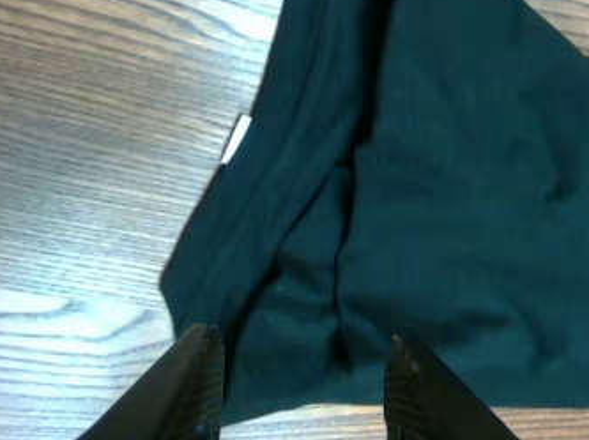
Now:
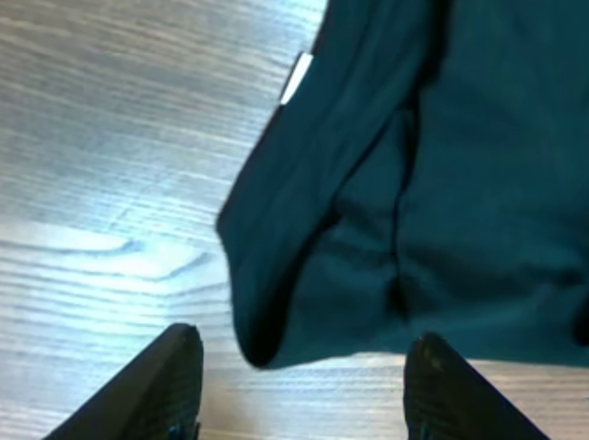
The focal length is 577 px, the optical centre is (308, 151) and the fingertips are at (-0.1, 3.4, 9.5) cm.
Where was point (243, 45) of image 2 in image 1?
[182, 107]
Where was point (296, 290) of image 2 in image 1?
[239, 344]
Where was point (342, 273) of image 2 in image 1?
[285, 326]
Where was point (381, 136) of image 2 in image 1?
[320, 193]
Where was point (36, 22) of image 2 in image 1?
out of view
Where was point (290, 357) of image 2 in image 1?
[234, 413]
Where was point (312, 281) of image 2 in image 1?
[255, 335]
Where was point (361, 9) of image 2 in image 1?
[297, 73]
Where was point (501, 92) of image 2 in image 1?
[431, 149]
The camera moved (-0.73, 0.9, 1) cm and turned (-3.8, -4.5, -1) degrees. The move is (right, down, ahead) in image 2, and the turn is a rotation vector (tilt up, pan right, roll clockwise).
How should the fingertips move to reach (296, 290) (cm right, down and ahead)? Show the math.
Match in image 1: (239, 344)
Lens distortion: small
Without the rotation = (239, 344) rotated by (3.8, 4.5, 1) degrees = (283, 300)
Shift in x = 283 - 296 = -13 px
Pixels from centre = 283 - 308 = -25 px
Depth = (focal length × move right - pixels from centre × move ahead) / shift = (577 × (-0.73) - (-25) × 1) / (-13) = (-421.21 - (-25)) / (-13) = -396.21 / (-13) = 30.5 cm
Right of the camera = (x - centre x) × depth / focal length = (296 - 308) × 30.5 / 577 = -0.6 cm
Down from the camera = (y - centre y) × depth / focal length = (290 - 151) × 30.5 / 577 = 7.3 cm
Offset = (right, down, depth) - fingertips = (-0.6, 7.3, 30.5) - (-0.1, 3.4, 9.5) = (-0.5, 3.9, 21.0) cm
Would the fingertips close on that exact spot? no
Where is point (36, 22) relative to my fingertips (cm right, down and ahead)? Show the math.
Match in image 1: out of view, so can't triangulate
Estimated depth ≈ 24.4 cm
Right of the camera = (x - centre x) × depth / focal length = (36 - 308) × 24.4 / 577 = -11.5 cm
Down from the camera = (y - centre y) × depth / focal length = (22 - 151) × 24.4 / 577 = -5.5 cm
Offset = (right, down, depth) - fingertips = (-11.5, -5.5, 24.4) - (-0.1, 3.4, 9.5) = (-11.4, -8.9, 14.9) cm
Would the fingertips close on that exact spot? no
